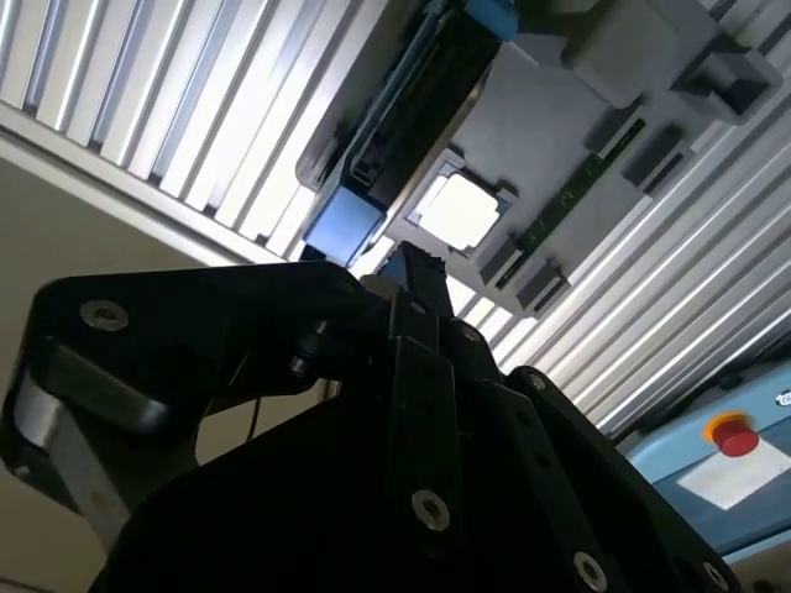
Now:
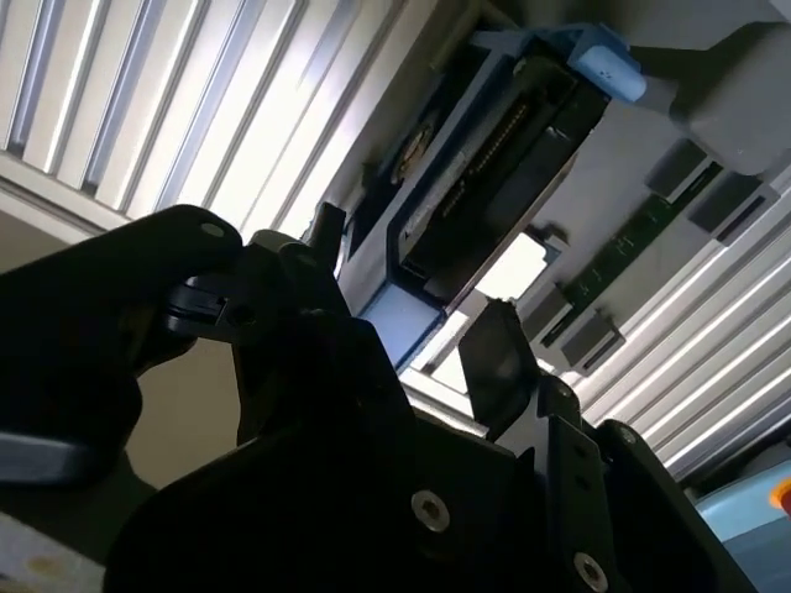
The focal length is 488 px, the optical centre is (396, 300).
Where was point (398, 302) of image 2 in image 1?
[348, 200]
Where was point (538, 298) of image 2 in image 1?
[494, 247]
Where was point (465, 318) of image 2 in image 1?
hidden
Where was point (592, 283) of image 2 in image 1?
[538, 232]
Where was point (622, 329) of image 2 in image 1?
[570, 278]
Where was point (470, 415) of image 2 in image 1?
hidden
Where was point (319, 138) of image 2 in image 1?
[298, 103]
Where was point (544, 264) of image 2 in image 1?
[497, 215]
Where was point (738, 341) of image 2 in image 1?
[674, 291]
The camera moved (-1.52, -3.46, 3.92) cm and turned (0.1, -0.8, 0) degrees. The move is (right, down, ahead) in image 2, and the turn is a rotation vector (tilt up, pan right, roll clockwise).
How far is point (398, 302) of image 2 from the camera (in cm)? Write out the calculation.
Match in image 1: (348, 200)
Lens distortion: small
Without the rotation = (348, 200) rotated by (-0.1, 0.8, 0) degrees = (355, 201)
Parallax in y = 201 - 302 = -101 px
Pixels from centre = 201 - 300 = -99 px
Depth = (focal length · move down - pixels from centre · move ahead) / parallax = (488 · (-3.46) - (-99) · 3.92) / (-101) = (-1688.48 - (-388.08)) / (-101) = -1300.4 / (-101) = 12.9 cm
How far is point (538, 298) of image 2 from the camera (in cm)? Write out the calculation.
Match in image 1: (494, 247)
Lens distortion: small
Without the rotation = (494, 247) rotated by (-0.1, 0.8, 0) degrees = (501, 248)
Parallax in y = 248 - 298 = -50 px
Pixels from centre = 248 - 300 = -52 px
Depth = (focal length · move down - pixels from centre · move ahead) / parallax = (488 · (-3.46) - (-52) · 3.92) / (-50) = (-1688.48 - (-203.84)) / (-50) = -1484.64 / (-50) = 29.7 cm
